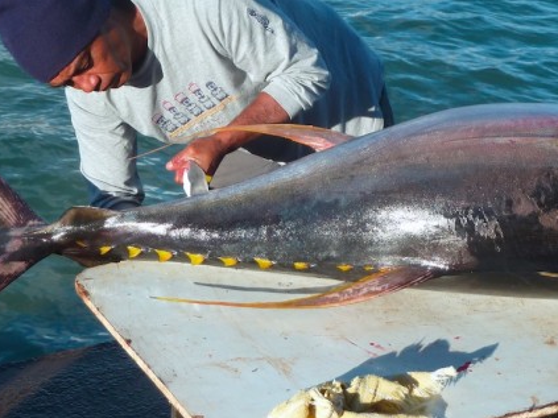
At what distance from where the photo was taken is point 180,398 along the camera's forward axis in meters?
2.75

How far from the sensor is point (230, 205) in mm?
3473

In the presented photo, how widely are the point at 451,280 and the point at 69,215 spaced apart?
1287 mm

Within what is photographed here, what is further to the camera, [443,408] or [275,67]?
[275,67]

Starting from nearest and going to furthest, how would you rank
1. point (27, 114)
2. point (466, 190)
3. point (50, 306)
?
point (466, 190) → point (50, 306) → point (27, 114)

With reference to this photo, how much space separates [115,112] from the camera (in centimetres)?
392

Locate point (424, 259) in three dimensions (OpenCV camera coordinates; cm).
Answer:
(46, 16, 330)

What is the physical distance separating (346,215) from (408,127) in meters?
0.39

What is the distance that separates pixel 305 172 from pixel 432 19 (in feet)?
23.7

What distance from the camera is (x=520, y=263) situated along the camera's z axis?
327 cm

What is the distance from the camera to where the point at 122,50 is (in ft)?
11.6

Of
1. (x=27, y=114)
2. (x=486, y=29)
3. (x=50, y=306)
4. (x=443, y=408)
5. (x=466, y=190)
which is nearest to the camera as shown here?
(x=443, y=408)

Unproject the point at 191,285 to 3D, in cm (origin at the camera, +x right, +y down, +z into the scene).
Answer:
(-28, 25, 339)

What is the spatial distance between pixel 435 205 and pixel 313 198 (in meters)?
0.40

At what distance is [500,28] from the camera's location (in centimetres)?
1025

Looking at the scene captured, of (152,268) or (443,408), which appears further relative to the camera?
(152,268)

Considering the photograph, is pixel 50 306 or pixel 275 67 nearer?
pixel 275 67

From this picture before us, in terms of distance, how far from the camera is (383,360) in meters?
2.99

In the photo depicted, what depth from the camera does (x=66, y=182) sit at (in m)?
7.54

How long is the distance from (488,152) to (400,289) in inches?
21.3

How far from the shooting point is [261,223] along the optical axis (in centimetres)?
343

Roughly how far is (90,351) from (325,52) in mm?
1949

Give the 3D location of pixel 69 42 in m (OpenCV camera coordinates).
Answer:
(-0.69, -0.54, 3.35)
